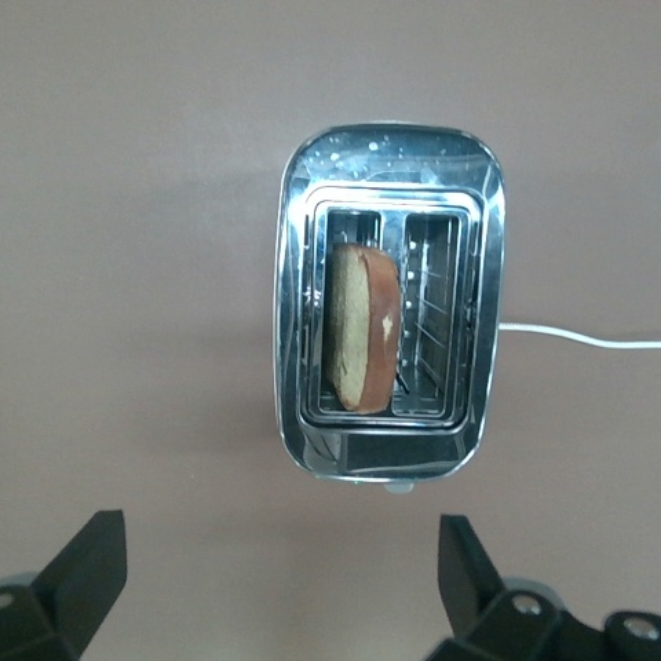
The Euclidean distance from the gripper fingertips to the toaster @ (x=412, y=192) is 24.6 cm.
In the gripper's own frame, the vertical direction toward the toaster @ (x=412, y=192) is up.
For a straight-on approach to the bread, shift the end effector 3.7 cm to the right and 5.3 cm up.
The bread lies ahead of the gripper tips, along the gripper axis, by 16.2 cm.
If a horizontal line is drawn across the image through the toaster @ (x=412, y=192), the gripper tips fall below it.
